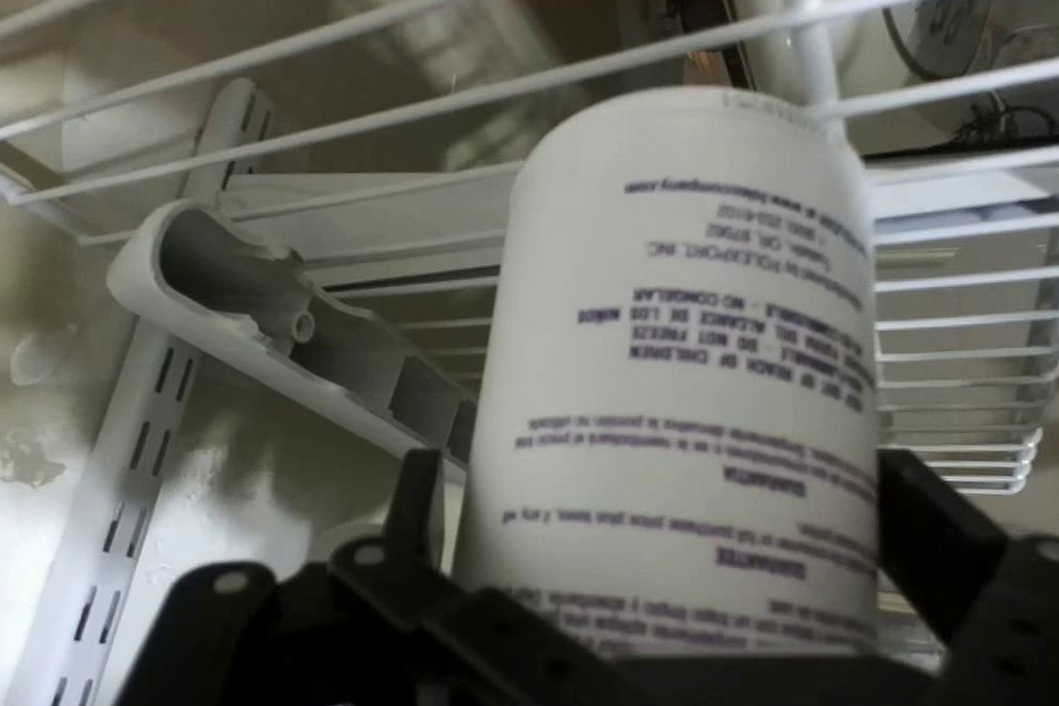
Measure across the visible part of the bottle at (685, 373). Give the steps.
Real size ≈ 7.2 cm
Edges: (484, 373), (876, 373)
Size in pixels = 876 − 484 = 392 px
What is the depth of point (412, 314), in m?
0.281
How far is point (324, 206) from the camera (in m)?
0.222
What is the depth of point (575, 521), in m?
0.120
